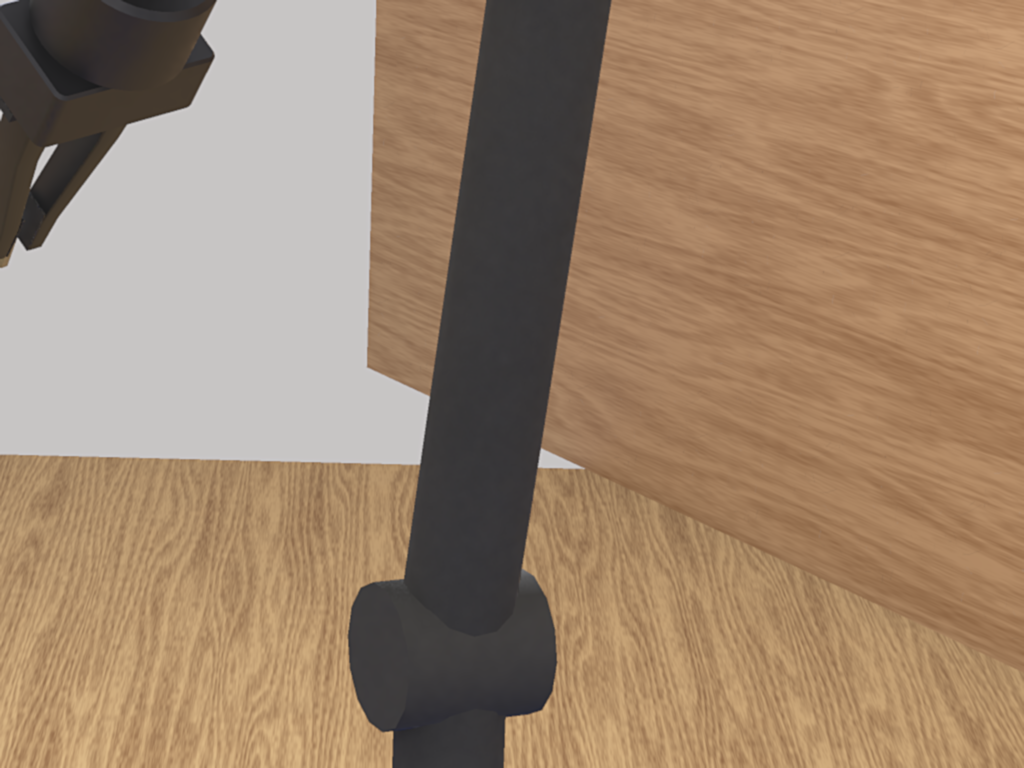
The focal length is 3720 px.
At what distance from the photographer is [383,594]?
130.4 centimetres

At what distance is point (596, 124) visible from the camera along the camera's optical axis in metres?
5.82

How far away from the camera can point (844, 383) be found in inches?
207.71

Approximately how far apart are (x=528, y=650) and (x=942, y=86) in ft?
12.40

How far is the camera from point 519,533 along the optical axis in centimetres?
129.3

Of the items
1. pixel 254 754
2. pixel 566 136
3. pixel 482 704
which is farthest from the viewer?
pixel 254 754

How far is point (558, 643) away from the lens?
5.02 metres

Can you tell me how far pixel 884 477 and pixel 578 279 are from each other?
2.834 ft

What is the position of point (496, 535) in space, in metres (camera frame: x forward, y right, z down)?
(1.285, -0.005, 0.052)

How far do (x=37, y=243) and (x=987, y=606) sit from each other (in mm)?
3410

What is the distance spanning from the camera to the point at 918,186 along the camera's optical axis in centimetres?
507.9

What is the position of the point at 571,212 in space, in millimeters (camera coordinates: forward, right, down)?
(1241, 20, -57)

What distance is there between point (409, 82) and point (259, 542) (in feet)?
3.88

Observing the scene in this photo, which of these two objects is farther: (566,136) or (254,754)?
(254,754)

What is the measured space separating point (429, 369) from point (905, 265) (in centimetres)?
143.3

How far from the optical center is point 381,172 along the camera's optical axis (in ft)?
21.22

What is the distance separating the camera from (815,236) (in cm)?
530.9

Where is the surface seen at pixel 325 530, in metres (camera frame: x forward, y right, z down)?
(5.530, -0.277, 0.218)

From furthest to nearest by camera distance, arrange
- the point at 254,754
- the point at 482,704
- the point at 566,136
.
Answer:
the point at 254,754
the point at 482,704
the point at 566,136

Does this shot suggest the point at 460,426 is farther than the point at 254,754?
No

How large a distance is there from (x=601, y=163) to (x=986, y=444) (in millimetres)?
1049

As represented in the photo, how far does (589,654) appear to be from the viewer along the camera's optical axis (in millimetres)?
4976
